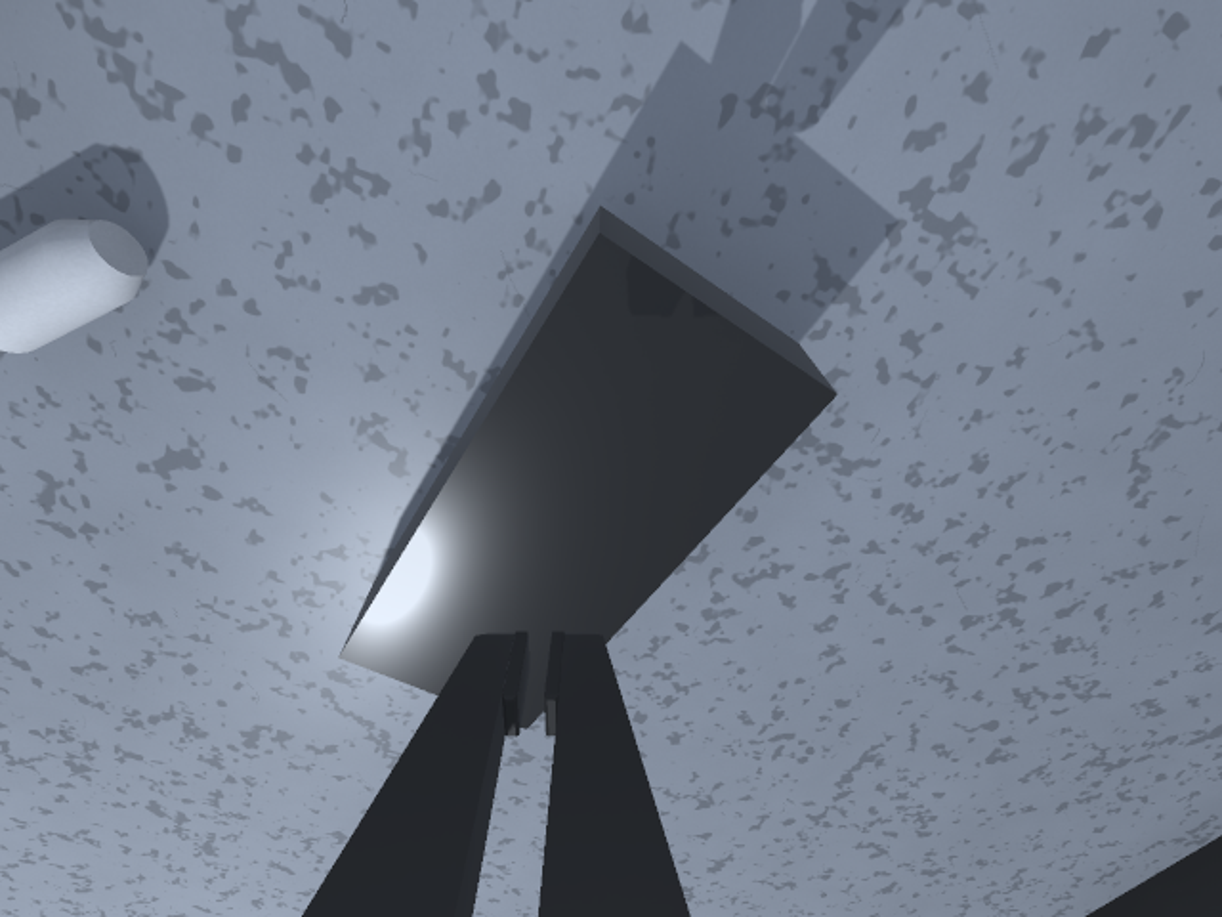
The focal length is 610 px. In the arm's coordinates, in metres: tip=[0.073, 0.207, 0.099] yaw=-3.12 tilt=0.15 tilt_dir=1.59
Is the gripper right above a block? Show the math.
Block: pixel (589, 463)
Spot straight below the gripper: (558, 494)
Offset right in the image ≈ 0.007 m
Offset up in the image ≈ 0.009 m
Image right, in the arm's axes = (cos(yaw), sin(yaw)) = (cos(-3.12), sin(-3.12)) = (-1.000, -0.022)
Image up, in the arm's axes = (-sin(yaw), cos(yaw)) = (0.022, -1.000)
Move = offset right × image right + offset up × image up = 0.007 × (-1.000, -0.022) + 0.009 × (0.022, -1.000) = (-0.007, -0.009) m
Target = tip + move = (0.073, 0.207) + (-0.007, -0.009) = (0.066, 0.198) m
Distance to move = √((-0.007)² + (-0.009)²) = 0.011 m
Lined up (within 0.02 m)? 0.011 < 0.02, so yes
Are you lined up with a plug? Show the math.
Plug: pixel (65, 279)
Spot straight below the gripper: (558, 494)
Offset right in the image ≈ -0.096 m
Offset up in the image ≈ 0.044 m
Image right, in the arm's axes = (cos(yaw), sin(yaw)) = (cos(-3.12), sin(-3.12)) = (-1.000, -0.022)
Image up, in the arm's axes = (-sin(yaw), cos(yaw)) = (0.022, -1.000)
Move = offset right × image right + offset up × image up = -0.096 × (-1.000, -0.022) + 0.044 × (0.022, -1.000) = (0.097, -0.042) m
Target = tip + move = (0.073, 0.207) + (0.097, -0.042) = (0.170, 0.165) m
Distance to move = √(0.097² + (-0.042)²) = 0.106 m
Lined up (within 0.02 m)? 0.106 ≥ 0.02, so no
